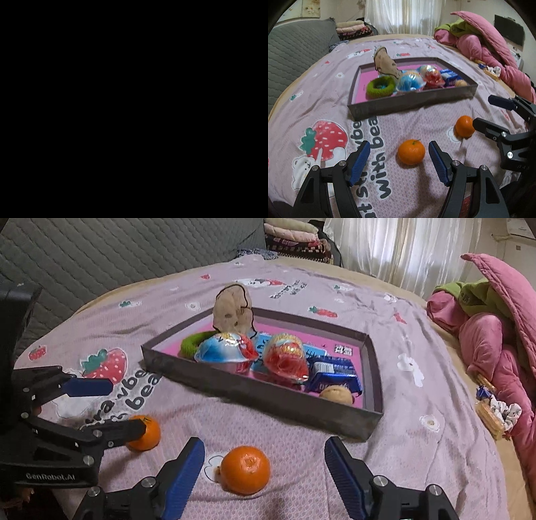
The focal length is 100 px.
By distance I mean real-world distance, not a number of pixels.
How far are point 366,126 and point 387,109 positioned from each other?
1.83 inches

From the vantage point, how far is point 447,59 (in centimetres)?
42.1

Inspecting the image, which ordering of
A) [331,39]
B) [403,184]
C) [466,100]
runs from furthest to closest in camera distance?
[331,39], [466,100], [403,184]

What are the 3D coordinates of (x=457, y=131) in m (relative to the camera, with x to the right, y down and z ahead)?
(0.099, 0.029, 0.161)

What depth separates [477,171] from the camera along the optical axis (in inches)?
2.42

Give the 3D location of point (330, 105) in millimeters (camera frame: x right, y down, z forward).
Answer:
(-180, -25, 222)

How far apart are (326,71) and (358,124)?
15.59 inches

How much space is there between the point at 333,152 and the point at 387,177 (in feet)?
0.310

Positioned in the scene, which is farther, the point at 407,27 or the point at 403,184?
the point at 407,27

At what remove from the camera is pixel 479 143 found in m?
0.142

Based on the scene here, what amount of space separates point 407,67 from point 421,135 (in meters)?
0.261

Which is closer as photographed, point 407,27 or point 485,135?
point 485,135

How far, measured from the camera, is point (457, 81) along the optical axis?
21.4 cm

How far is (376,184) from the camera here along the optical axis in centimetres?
11.0

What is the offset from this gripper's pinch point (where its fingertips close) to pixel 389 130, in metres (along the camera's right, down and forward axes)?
(-0.018, -0.010, 0.037)

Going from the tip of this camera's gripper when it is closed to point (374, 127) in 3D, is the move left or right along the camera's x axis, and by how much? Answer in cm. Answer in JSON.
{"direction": "left", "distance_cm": 4.3}

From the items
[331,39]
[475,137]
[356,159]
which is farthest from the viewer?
[331,39]

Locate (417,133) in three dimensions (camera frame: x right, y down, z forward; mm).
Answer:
(28, 30, 164)

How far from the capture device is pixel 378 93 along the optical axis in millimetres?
198

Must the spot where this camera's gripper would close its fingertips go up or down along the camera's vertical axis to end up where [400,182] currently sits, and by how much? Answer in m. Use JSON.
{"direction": "down", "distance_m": 0.052}

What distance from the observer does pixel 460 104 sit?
0.204m

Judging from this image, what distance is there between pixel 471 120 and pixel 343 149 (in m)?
0.220

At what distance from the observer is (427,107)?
194mm

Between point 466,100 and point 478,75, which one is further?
point 478,75

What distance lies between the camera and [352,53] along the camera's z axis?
0.497 metres

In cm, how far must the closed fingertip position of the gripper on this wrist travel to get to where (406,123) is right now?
4.9

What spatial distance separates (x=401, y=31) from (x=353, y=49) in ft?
7.497
